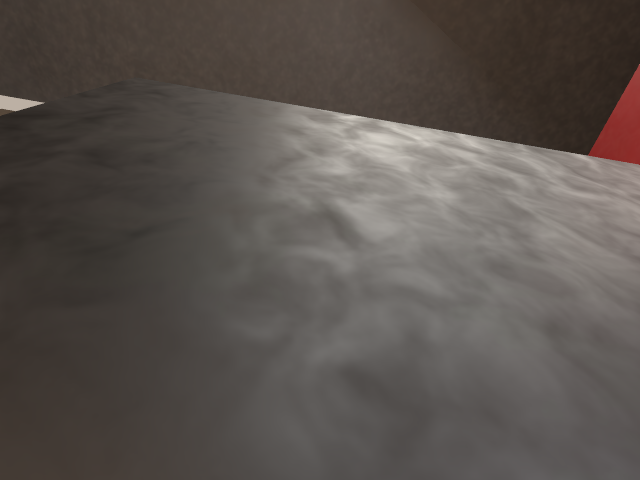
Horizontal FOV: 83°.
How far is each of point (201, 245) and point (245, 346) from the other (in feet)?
0.288

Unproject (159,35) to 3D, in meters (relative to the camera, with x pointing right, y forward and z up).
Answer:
(-1.172, 2.640, 1.494)

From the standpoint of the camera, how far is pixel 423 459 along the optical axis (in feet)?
0.456

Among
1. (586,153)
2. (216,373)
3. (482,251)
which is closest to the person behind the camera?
(216,373)

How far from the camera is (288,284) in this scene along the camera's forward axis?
21.3 cm

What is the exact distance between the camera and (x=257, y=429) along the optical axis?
0.139 m

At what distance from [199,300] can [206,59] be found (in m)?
2.965

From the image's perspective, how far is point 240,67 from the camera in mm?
2705

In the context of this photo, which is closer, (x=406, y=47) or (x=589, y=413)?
(x=589, y=413)

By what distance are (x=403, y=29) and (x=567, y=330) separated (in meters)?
2.750

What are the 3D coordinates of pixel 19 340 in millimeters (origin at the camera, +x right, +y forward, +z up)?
(-130, 157, -44)

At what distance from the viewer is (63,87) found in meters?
2.905

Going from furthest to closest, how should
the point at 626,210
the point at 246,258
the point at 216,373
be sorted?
the point at 626,210 → the point at 246,258 → the point at 216,373

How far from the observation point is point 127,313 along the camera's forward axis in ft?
0.583

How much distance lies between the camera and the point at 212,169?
0.333 m

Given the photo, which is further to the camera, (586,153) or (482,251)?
(586,153)

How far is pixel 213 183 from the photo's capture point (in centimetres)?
30.9

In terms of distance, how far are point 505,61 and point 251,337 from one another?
2.995 meters

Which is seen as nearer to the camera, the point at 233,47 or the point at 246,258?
the point at 246,258

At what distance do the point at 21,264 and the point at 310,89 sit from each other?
279.8cm

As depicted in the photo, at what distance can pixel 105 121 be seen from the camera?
397mm

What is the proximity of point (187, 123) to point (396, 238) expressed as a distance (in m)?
0.300

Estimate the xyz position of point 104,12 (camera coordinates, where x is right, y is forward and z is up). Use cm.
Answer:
(-154.6, 259.4, 163.3)
